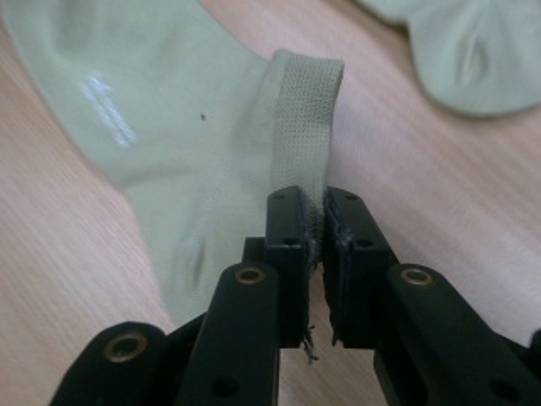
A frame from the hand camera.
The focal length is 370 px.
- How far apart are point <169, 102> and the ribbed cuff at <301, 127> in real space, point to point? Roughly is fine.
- approx. 7 cm
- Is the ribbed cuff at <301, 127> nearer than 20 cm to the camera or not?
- yes
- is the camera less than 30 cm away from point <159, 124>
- yes
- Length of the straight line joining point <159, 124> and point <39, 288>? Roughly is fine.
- approx. 8 cm
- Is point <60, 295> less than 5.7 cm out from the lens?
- no
